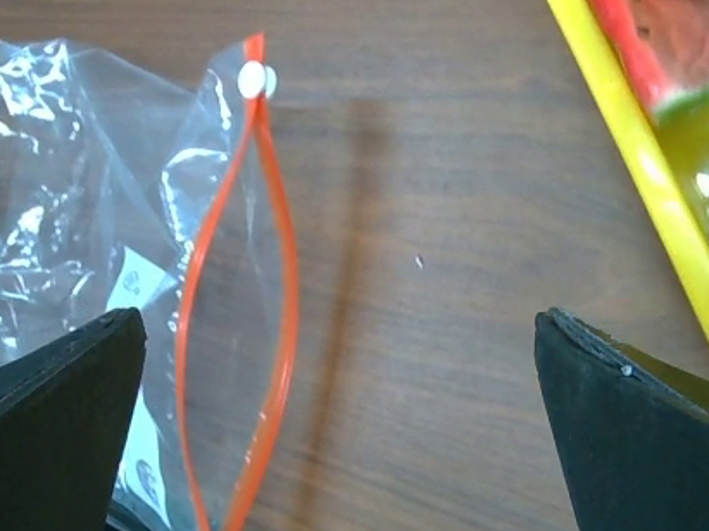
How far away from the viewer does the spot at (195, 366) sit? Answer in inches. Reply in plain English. The z-distance from the camera to the spot at (195, 366) is 15.1 in.
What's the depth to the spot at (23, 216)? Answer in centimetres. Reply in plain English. Along the camera's viewing axis, the spot at (23, 216) is 45.5 cm out.
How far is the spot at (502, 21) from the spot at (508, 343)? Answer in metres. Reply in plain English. Going straight from the spot at (502, 21) to the spot at (508, 343) covers 0.150 m.
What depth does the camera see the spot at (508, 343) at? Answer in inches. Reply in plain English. The camera is separated from the spot at (508, 343) by 12.1 in.
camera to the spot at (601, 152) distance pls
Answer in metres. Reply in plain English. The camera sees the spot at (601, 152) at a depth of 0.293 m.
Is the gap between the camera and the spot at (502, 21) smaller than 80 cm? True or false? true
